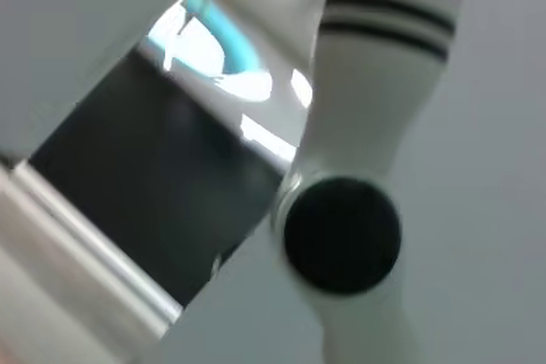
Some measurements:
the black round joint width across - 52 millimetres
